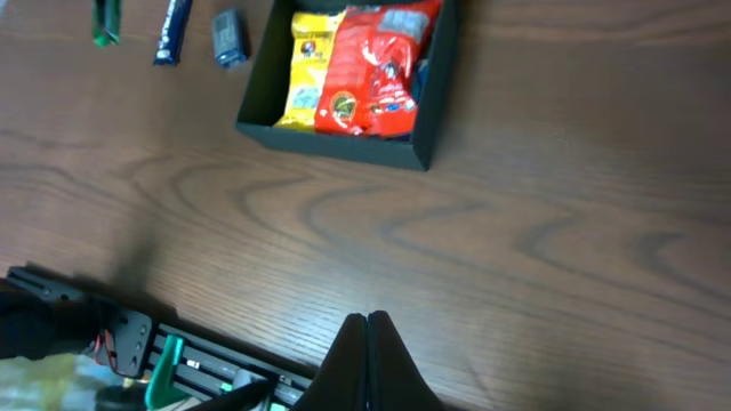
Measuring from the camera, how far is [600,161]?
0.343 metres

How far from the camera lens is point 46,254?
1.816 ft

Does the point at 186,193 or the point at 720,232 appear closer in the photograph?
the point at 720,232

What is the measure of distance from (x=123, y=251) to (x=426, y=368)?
0.427 metres

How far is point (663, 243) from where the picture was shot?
1.031ft

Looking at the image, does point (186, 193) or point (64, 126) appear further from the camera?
point (64, 126)

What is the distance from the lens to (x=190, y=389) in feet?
1.348

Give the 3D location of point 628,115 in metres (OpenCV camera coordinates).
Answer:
(0.250, -0.082, 0.344)

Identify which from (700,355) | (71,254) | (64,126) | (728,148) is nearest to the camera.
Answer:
(700,355)

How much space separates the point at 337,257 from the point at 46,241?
481mm

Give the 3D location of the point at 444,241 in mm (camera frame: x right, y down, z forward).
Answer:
(83, 38, 373)

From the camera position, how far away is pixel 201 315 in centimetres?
44.4

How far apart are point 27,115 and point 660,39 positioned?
3.009ft

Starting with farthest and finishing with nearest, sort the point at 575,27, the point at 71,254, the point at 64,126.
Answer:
the point at 64,126
the point at 71,254
the point at 575,27

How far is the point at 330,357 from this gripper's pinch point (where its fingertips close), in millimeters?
25

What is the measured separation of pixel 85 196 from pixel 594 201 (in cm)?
66.6

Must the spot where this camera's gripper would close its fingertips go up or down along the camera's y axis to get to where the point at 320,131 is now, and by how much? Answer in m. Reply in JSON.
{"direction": "up", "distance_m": 0.110}

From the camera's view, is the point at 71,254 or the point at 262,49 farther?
the point at 71,254

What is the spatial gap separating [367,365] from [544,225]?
0.325 meters

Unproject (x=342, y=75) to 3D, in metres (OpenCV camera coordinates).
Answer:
(-0.020, -0.127, 0.369)

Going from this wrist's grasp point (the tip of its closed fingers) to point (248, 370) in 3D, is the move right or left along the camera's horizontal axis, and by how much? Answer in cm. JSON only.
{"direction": "left", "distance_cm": 11.9}

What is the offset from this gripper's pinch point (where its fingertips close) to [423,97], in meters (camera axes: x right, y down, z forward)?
(0.056, -0.131, 0.240)

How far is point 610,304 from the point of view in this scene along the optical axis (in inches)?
12.47

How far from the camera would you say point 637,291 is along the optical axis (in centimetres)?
31.2

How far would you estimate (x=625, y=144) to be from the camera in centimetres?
34.0

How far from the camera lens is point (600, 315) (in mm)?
317

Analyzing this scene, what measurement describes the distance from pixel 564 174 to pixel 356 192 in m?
0.209
